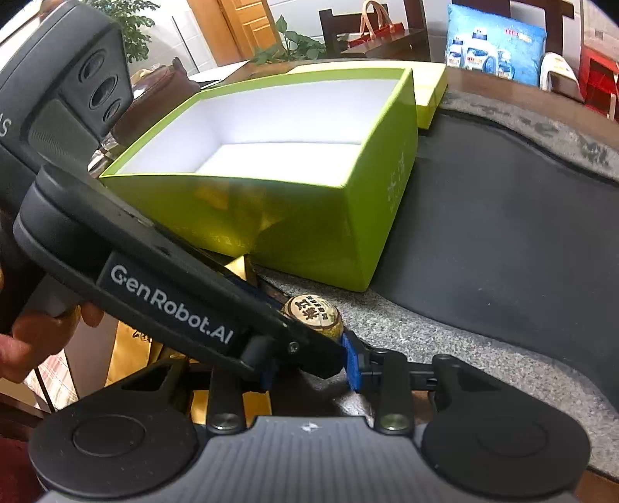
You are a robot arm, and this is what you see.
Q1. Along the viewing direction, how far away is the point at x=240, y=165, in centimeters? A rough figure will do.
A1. ~34 centimeters

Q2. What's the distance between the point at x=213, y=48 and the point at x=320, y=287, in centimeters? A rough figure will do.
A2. ~281 centimeters

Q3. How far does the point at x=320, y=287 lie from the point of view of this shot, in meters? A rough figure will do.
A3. ~0.21 meters

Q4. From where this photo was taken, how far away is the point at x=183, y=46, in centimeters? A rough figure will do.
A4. ~178 centimeters

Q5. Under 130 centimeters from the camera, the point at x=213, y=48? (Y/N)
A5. N

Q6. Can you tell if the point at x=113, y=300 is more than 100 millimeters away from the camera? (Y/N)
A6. N

